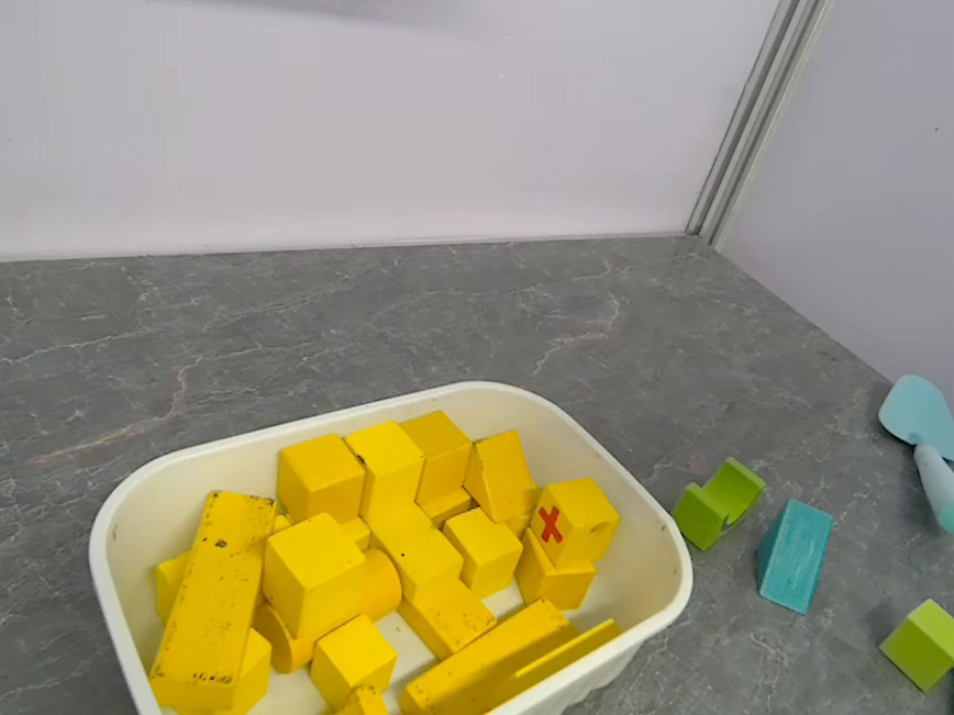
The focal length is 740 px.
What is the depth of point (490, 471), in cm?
38.5
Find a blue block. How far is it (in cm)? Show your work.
Pixel: (794, 549)
Edge pixels: (777, 603), (805, 503)
Span in pixels = √((805 - 777)² + (603 - 503)²) = 104 px
True span ≈ 5.9 cm
Depth = focal length · true span / span in pixels = 740 · 5.9 / 104 = 42.0 cm
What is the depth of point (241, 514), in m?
0.326
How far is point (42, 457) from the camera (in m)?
0.387
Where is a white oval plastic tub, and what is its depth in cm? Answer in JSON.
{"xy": [148, 512], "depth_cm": 31.1}
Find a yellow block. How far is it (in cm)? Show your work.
Pixel: (200, 654)
Edge pixels: (185, 710), (239, 495)
Span in pixels = √((239 - 185)² + (710 - 495)²) = 222 px
True span ≈ 8.8 cm
Depth = focal length · true span / span in pixels = 740 · 8.8 / 222 = 29.3 cm
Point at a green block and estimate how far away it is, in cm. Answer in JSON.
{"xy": [933, 640], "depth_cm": 40.2}
